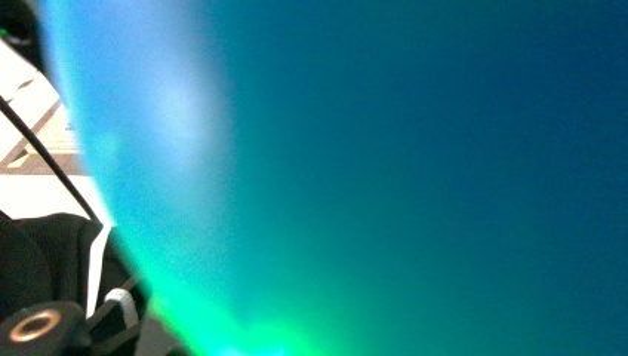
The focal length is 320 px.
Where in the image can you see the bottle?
(385,171)

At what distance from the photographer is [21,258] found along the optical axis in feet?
1.039

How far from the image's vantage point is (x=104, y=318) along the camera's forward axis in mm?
72

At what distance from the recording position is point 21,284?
29.9 cm

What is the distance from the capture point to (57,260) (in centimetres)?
33.6

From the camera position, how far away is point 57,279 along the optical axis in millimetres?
322

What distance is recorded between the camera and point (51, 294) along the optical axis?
1.003ft
